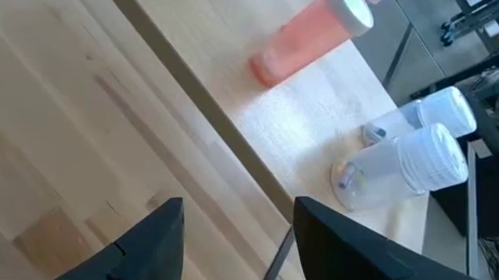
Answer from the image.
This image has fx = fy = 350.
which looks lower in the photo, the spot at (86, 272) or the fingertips The spot at (86, 272).
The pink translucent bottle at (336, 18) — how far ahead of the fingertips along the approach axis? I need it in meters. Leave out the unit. 0.080
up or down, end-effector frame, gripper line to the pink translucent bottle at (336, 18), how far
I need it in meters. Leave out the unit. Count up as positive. 0.056
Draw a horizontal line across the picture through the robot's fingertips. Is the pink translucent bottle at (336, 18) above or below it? Above.
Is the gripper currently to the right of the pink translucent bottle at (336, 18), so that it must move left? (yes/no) No.
